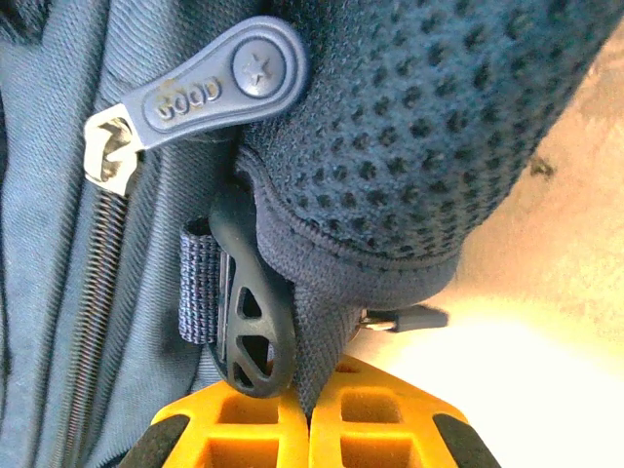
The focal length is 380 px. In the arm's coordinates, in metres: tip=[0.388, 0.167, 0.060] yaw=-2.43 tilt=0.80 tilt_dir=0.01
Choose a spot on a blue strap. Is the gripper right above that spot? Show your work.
Blue strap: at (310, 341)
Going straight down, the gripper lands at: (392, 343)
Gap right in the image ≈ 0.017 m, ignoring height (the point only appears left of the landing spot because of the viewpoint)
Gap up in the image ≈ 0.017 m
Image right, in the arm's axes = (cos(yaw), sin(yaw)) = (cos(-2.43), sin(-2.43)) = (-0.757, -0.653)
Image up, in the arm's axes = (-sin(yaw), cos(yaw)) = (0.653, -0.757)
Move = gap right * image right + gap up * image up = 0.017 * (-0.757, -0.653) + 0.017 * (0.653, -0.757) = (-0.002, -0.024) m
New position = tip + move = (0.388, 0.167) + (-0.002, -0.024) = (0.386, 0.143) m
Distance to move = sqrt((-0.002)^2 + (-0.024)^2) = 0.024 m
Lined up (within 0.02 m)? 0.024 >= 0.02, so no
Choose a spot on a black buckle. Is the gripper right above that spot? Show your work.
Black buckle: at (249, 331)
Going straight down, the gripper lands at: (392, 343)
Gap right in the image ≈ 0.007 m, ignoring height (the point only appears left of the landing spot because of the viewpoint)
Gap up in the image ≈ 0.018 m
Image right, in the arm's axes = (cos(yaw), sin(yaw)) = (cos(-2.43), sin(-2.43)) = (-0.757, -0.653)
Image up, in the arm's axes = (-sin(yaw), cos(yaw)) = (0.653, -0.757)
Move = gap right * image right + gap up * image up = 0.007 * (-0.757, -0.653) + 0.018 * (0.653, -0.757) = (0.006, -0.018) m
New position = tip + move = (0.388, 0.167) + (0.006, -0.018) = (0.394, 0.149) m
Distance to move = sqrt(0.006^2 + (-0.018)^2) = 0.019 m
Lined up (within 0.02 m)? 0.019 < 0.02, so yes
